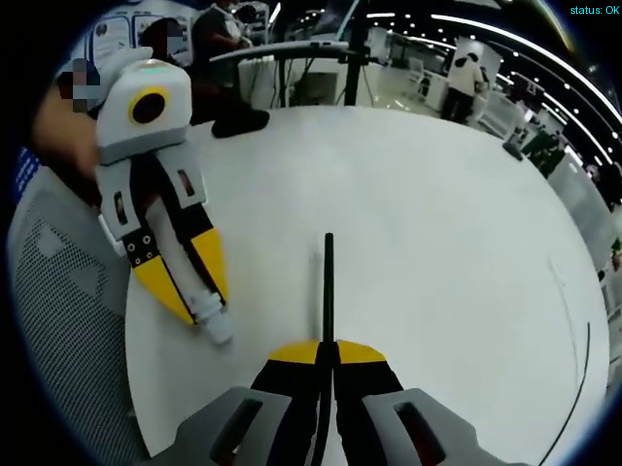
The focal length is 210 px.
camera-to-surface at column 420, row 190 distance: 230 mm
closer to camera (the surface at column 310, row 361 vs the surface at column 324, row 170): the surface at column 310, row 361
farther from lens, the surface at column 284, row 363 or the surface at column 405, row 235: the surface at column 405, row 235
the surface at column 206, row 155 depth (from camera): 252 mm
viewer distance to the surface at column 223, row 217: 186 mm
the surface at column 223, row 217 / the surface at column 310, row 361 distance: 161 mm
